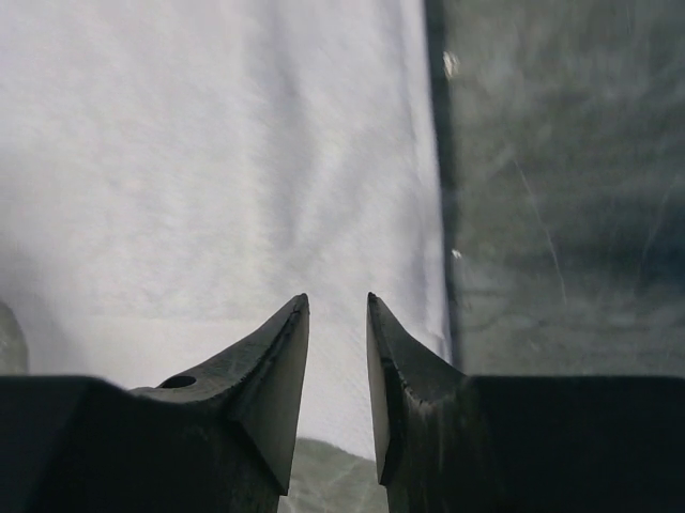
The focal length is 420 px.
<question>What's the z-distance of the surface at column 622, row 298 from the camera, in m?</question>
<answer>about 0.165 m</answer>
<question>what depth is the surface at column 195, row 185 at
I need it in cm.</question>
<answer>about 22.9 cm</answer>
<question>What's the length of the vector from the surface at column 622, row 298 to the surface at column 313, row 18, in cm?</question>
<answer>about 16.8 cm</answer>
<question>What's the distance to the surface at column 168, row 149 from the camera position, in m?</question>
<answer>about 0.229 m</answer>
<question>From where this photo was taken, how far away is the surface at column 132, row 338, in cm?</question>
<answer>about 31.5 cm</answer>
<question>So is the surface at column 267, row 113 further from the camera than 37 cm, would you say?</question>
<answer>nope</answer>
